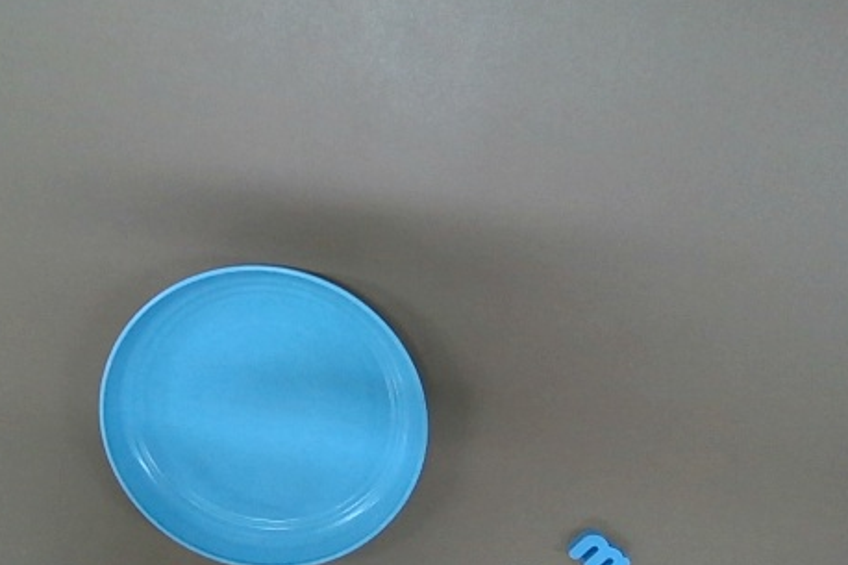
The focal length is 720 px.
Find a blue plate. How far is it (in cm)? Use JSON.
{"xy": [263, 402], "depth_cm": 44.5}
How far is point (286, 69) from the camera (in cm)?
39.7
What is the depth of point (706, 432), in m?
0.439
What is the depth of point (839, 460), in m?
0.439
